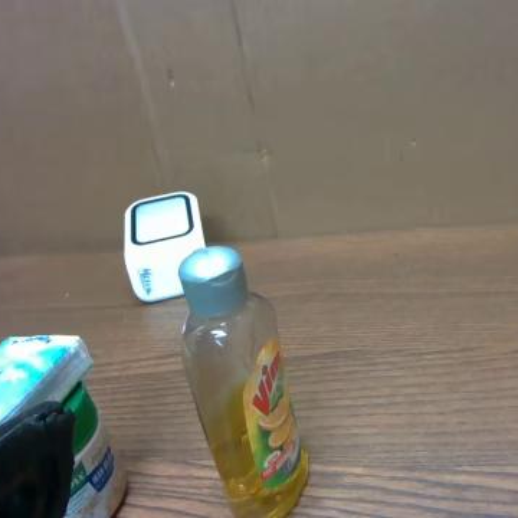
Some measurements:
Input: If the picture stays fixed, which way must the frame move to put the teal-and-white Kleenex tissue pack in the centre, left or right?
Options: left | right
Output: left
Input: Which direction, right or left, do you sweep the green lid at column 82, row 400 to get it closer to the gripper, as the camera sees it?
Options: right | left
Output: right
